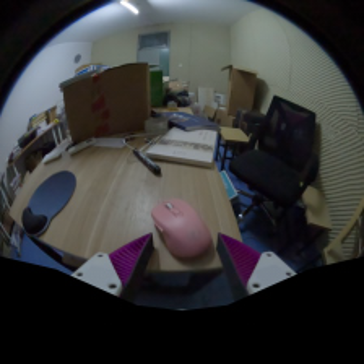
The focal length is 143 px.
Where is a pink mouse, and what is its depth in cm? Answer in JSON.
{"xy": [182, 228], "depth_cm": 17.8}
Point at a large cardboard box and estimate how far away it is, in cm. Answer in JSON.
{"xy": [106, 98], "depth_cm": 45.0}
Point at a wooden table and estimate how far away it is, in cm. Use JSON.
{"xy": [114, 195], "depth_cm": 27.1}
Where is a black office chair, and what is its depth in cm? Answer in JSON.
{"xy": [276, 159], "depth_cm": 93.9}
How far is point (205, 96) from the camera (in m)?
2.887
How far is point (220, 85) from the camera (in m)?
2.967
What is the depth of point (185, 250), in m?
0.167
